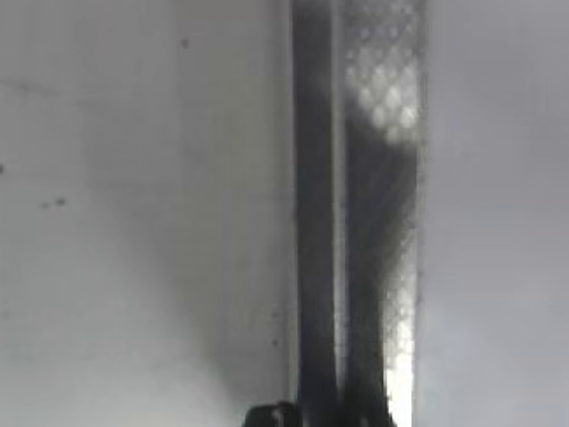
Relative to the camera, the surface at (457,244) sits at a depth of 11.5cm.
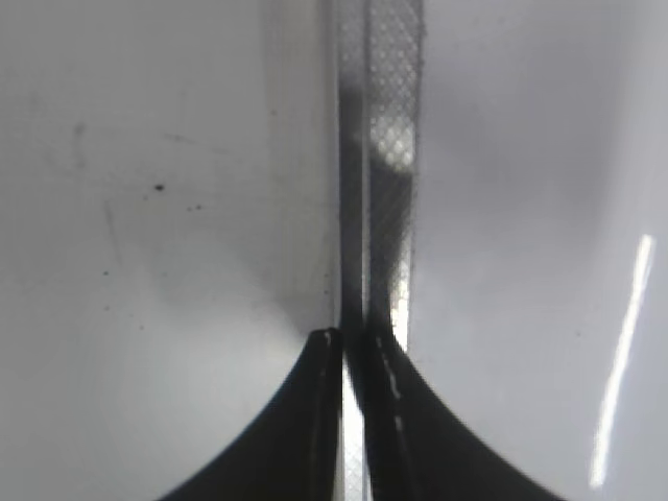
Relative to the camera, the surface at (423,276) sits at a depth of 11.7cm.
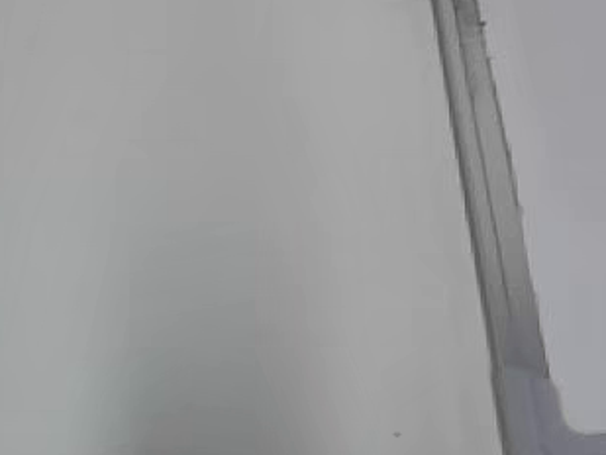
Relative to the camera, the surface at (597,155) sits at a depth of 39.7cm.
